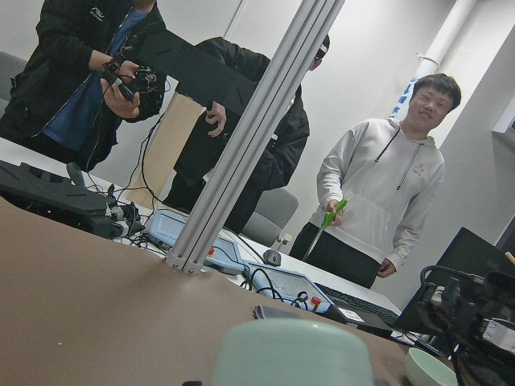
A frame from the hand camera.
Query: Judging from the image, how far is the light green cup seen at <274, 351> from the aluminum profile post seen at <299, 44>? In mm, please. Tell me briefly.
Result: Close to 597 mm.
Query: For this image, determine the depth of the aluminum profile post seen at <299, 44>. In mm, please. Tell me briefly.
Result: The aluminum profile post seen at <299, 44> sits about 657 mm away.
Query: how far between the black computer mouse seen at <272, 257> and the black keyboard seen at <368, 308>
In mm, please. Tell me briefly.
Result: Close to 407 mm.
